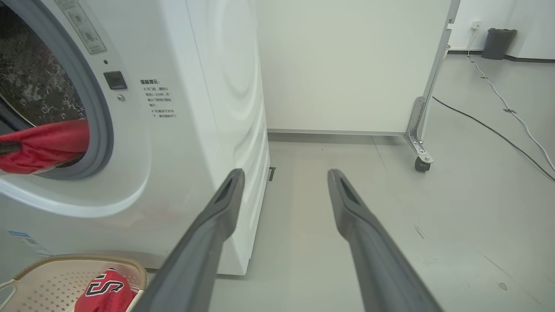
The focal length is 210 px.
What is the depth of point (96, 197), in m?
0.387
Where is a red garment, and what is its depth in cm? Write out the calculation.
Location: (54, 142)
Edge pixels: (38, 126), (49, 168)
Span in the image = √((49 - 38)² + (168 - 126)²) = 43 px
Physical span ≈ 6.3 cm
Depth = focal length · physical span / span in the image = 210 · 6.3 / 43 = 30.8 cm
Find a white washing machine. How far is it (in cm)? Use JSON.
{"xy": [155, 57], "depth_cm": 21.8}
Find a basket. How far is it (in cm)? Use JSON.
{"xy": [49, 285], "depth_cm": 42.9}
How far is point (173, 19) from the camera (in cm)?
20.8
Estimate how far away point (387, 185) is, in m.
0.745
